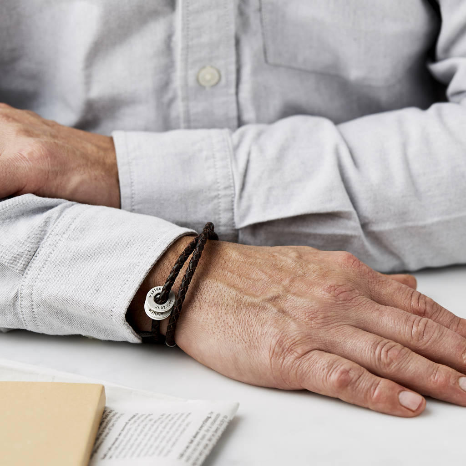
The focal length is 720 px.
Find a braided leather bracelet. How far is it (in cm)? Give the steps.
Location: (166, 296)
Edge pixels: (149, 342), (209, 221)
Size in pixels = sqrt((209 - 149)^2 + (342 - 221)^2) = 135 px
Real size: about 7.1 cm
Depth = focal length * real size / size in pixels = 720 * 7.1 / 135 = 37.9 cm
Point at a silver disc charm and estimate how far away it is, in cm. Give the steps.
Location: (156, 307)
Edge pixels: (157, 286), (159, 319)
Size in pixels = sqrt((159 - 157)^2 + (319 - 286)^2) = 33 px
Real size: about 1.7 cm
Depth = focal length * real size / size in pixels = 720 * 1.7 / 33 = 37.1 cm
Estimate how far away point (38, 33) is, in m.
0.52
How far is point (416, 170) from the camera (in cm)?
45.6
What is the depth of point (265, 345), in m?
0.36
